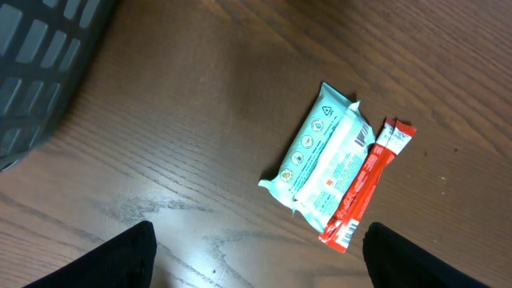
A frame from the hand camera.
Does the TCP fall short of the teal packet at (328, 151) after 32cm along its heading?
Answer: no
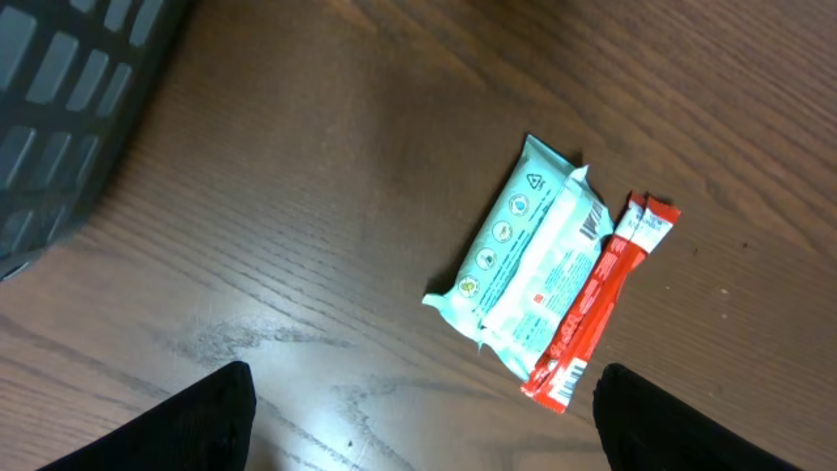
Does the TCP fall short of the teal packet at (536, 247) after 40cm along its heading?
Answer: no
